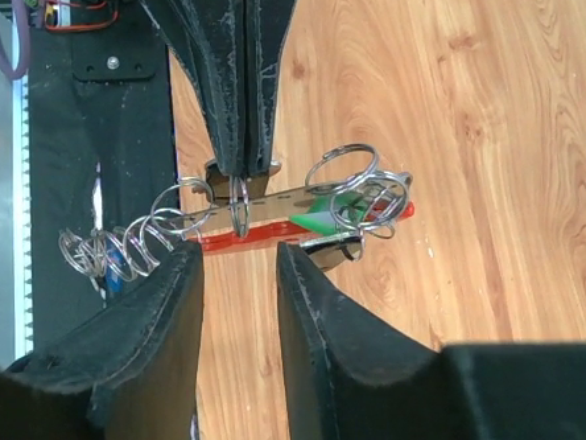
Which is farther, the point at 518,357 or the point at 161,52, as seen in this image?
the point at 161,52

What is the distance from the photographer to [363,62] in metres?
0.53

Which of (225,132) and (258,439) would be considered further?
(258,439)

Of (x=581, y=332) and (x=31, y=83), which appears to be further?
(x=581, y=332)

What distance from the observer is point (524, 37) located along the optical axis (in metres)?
0.57

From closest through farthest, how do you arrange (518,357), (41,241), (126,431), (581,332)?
(518,357)
(126,431)
(41,241)
(581,332)

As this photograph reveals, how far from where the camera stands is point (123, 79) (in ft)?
1.52

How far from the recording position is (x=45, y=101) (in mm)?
450

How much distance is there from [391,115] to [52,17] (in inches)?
12.34

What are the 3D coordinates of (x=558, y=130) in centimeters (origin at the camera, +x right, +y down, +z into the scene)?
(25.2, -8.7, 55.7)

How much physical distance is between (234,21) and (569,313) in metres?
0.49

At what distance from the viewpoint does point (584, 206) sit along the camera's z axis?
54.7 cm

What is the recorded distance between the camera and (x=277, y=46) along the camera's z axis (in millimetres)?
137

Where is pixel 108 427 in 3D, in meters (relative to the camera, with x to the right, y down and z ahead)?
(-0.017, 0.019, 0.052)

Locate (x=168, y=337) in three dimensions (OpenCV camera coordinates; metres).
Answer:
(-0.019, 0.018, 0.086)

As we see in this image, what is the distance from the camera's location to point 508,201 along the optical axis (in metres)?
0.53

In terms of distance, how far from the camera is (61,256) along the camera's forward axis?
0.43 meters

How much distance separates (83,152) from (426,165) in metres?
0.30

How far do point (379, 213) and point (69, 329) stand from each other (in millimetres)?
327

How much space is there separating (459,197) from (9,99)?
0.40 meters

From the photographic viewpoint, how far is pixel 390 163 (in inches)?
20.14

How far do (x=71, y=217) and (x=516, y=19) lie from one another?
0.46 m

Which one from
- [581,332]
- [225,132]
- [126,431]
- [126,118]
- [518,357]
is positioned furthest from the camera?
[581,332]
